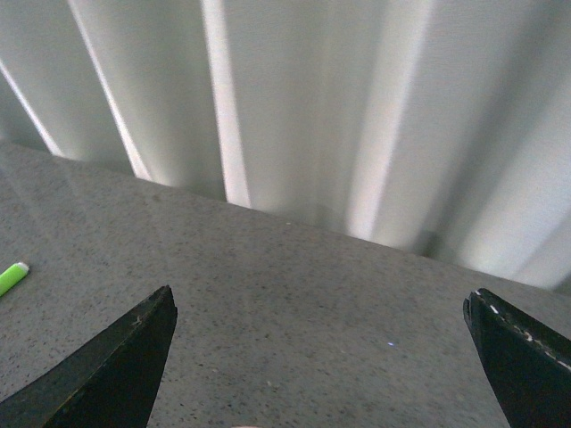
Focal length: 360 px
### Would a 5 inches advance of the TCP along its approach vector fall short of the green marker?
Yes

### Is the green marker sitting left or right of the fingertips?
Left

